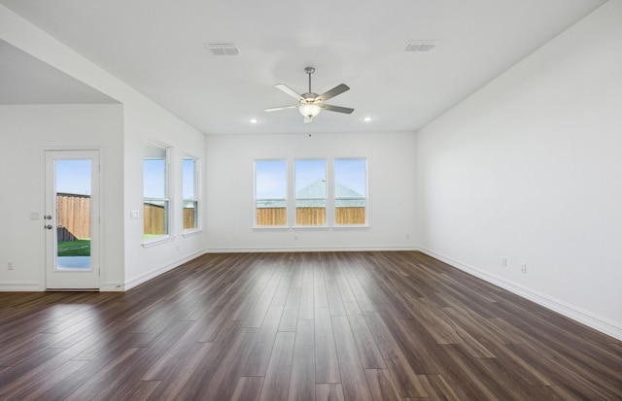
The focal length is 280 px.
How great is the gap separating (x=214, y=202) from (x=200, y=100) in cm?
293

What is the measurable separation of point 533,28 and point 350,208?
15.7 ft

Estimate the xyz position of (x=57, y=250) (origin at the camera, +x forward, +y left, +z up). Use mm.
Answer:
(4078, 3699, -724)

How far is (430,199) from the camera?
20.6 feet

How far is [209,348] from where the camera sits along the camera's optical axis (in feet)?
7.68

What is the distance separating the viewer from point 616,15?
243cm

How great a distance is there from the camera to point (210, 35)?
2877 millimetres

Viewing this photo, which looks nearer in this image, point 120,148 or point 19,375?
point 19,375

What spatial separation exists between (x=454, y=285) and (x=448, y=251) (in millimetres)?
1566

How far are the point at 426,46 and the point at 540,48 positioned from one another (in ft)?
4.40

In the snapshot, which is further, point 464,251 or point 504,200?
point 464,251

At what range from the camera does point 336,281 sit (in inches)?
170

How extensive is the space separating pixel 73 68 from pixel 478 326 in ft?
16.8

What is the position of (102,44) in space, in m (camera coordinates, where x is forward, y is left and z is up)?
(3.01, 2.25, 1.69)

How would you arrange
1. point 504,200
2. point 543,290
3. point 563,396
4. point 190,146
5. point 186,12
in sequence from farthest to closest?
point 190,146
point 504,200
point 543,290
point 186,12
point 563,396

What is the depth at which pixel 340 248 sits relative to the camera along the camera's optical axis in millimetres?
6914

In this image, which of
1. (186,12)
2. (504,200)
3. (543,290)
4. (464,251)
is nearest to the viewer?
(186,12)

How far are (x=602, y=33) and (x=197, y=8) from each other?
3678mm

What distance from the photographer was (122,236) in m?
4.00

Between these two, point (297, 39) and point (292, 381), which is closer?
point (292, 381)

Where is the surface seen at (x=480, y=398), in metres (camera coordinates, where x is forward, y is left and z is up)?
(1.70, -1.03, -1.21)

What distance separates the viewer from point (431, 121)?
6.11 metres

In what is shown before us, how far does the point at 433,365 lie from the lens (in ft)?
6.73
